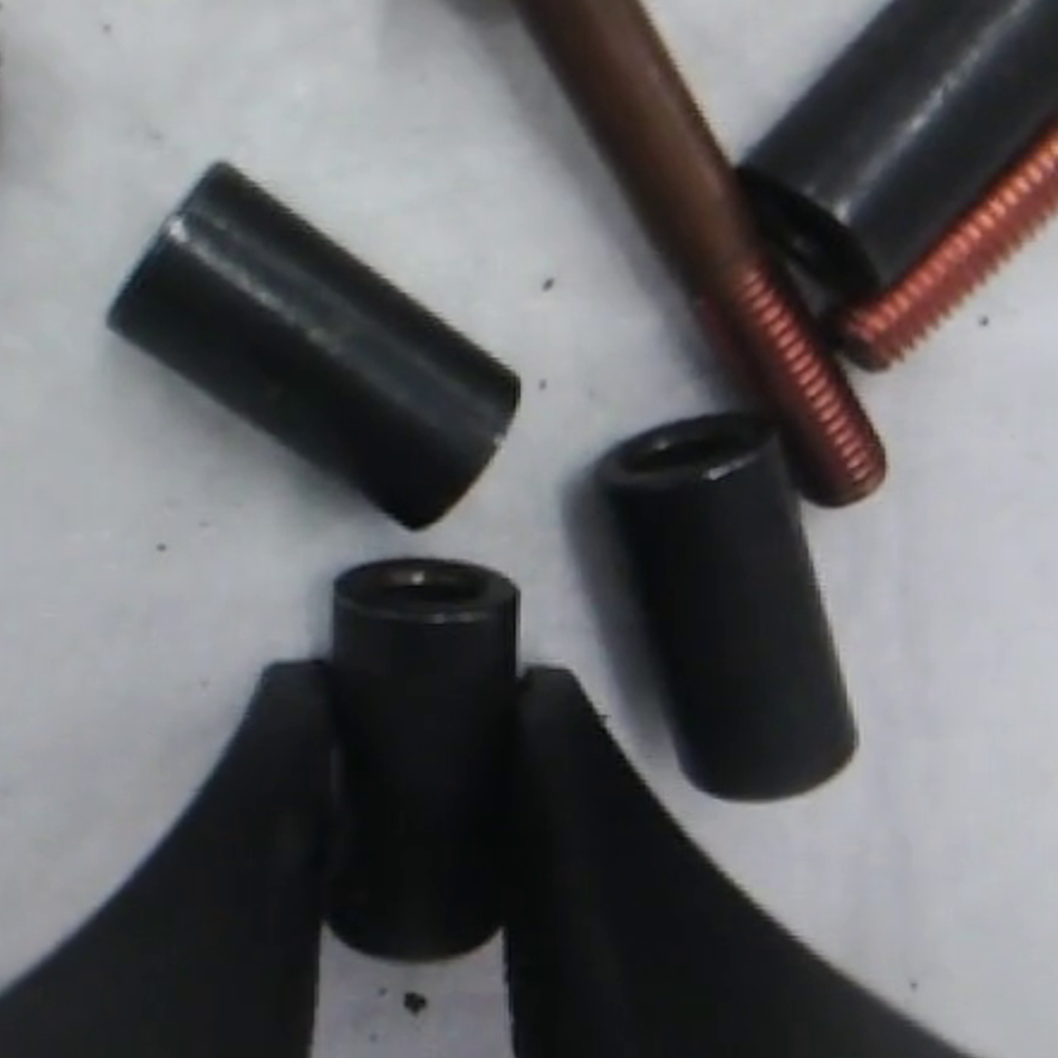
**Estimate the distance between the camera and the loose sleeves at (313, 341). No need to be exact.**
98 mm.

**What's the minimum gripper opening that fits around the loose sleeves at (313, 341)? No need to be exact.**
17 mm.

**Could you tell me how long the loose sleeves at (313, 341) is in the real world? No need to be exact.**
35 mm.

